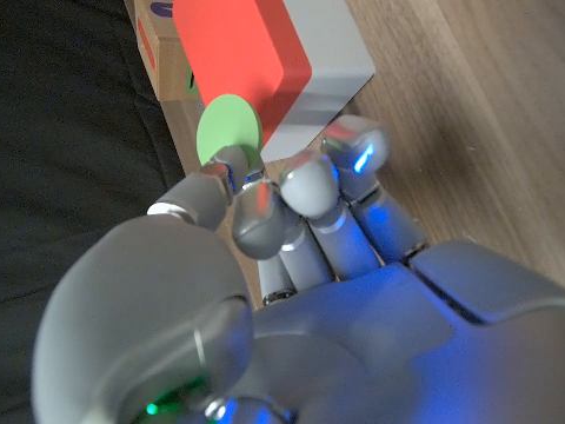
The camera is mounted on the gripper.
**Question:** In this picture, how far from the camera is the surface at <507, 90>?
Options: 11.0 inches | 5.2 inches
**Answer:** 5.2 inches

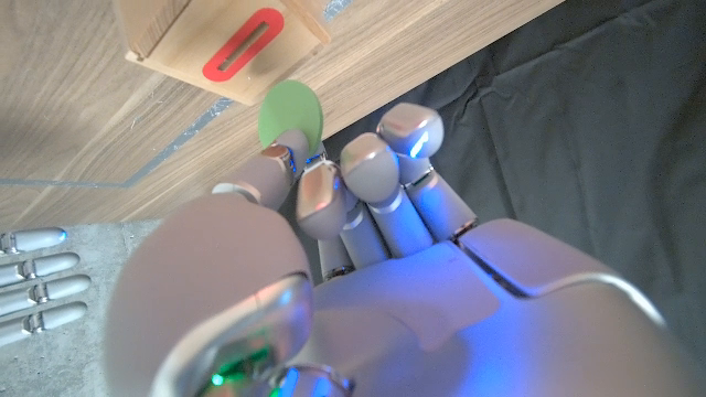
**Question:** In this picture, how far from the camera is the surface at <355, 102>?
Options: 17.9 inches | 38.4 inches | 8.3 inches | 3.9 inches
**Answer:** 17.9 inches

